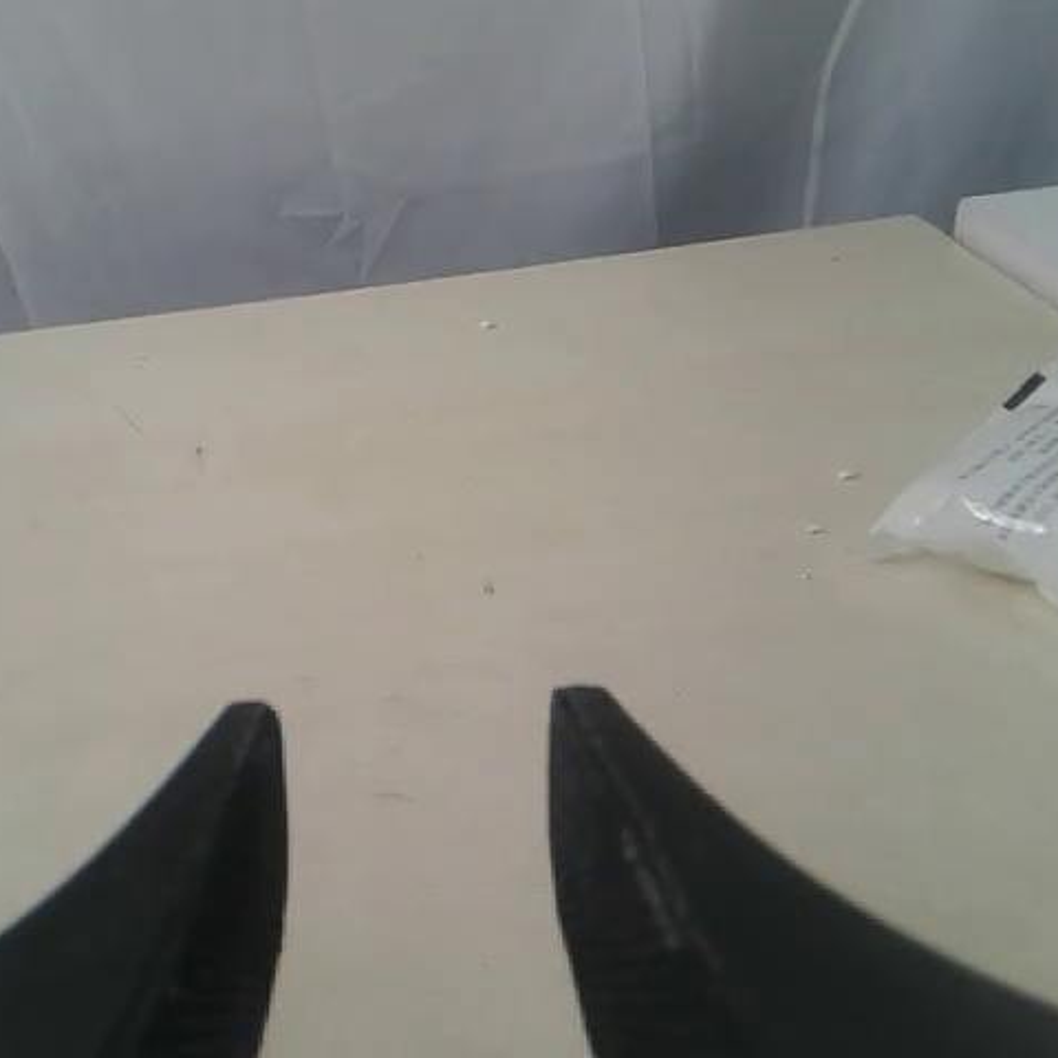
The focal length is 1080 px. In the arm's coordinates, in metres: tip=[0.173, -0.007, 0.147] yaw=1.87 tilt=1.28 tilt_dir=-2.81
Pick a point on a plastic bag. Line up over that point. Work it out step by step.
Plastic bag: pixel (1023, 488)
Going straight down, the gripper lands: below the image
Gap right in the image ≈ 0.202 m
Gap up in the image ≈ 0.221 m
Image right, in the arm's axes = (cos(yaw), sin(yaw)) = (cos(1.87), sin(1.87)) = (-0.295, 0.956)
Image up, in the arm's axes = (-sin(yaw), cos(yaw)) = (-0.956, -0.295)
Move = gap right × image right + gap up × image up = 0.202 × (-0.295, 0.956) + 0.221 × (-0.956, -0.295) = (-0.271, 0.128) m
New position = tip + move = (0.173, -0.007) + (-0.271, 0.128) = (-0.098, 0.121) m
Distance to move = √((-0.271)² + 0.128²) = 0.300 m
Lined up before moving (within 0.02 m)? 0.300 ≥ 0.02, so no
